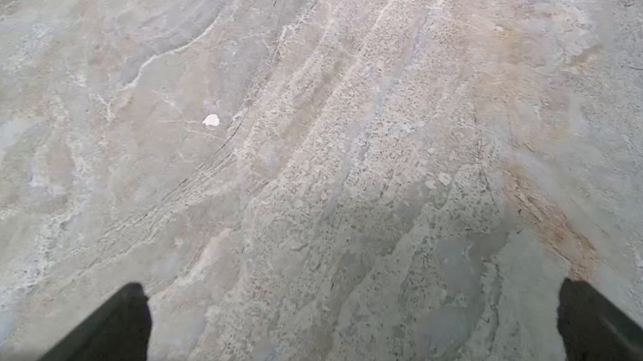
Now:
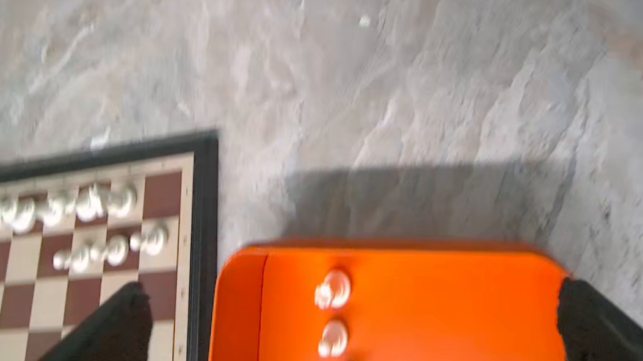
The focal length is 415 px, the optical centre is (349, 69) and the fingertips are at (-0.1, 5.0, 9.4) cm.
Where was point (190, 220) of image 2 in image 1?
out of view
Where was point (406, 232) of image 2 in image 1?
out of view
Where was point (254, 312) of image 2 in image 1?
out of view
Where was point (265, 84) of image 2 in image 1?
[23, 180]
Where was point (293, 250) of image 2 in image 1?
out of view
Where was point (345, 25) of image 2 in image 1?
[182, 120]
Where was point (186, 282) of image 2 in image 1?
out of view
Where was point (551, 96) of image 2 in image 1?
[448, 280]
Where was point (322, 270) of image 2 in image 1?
out of view
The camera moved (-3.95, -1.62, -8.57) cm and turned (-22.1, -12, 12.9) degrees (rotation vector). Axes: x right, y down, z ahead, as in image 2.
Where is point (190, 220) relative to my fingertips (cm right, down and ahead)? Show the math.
In image 1: out of view, so can't triangulate
Depth ≈ 28.9 cm
Right of the camera ≈ -11.2 cm
Down from the camera ≈ 9.9 cm
From the fingertips = (right, down, depth) - fingertips = (-11.2, 9.9, 28.9) - (-0.1, 5.0, 9.4) = (-11.1, 4.9, 19.5) cm
Is that point where the fingertips would close? no
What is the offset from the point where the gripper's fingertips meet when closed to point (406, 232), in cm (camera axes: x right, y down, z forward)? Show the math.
In image 1: out of view, so can't triangulate
Depth ≈ 26.0 cm
Right of the camera ≈ 3.6 cm
Down from the camera ≈ 9.6 cm
From the fingertips = (right, down, depth) - fingertips = (3.6, 9.6, 26.0) - (-0.1, 5.0, 9.4) = (3.7, 4.6, 16.6) cm
Is that point where the fingertips would close? no
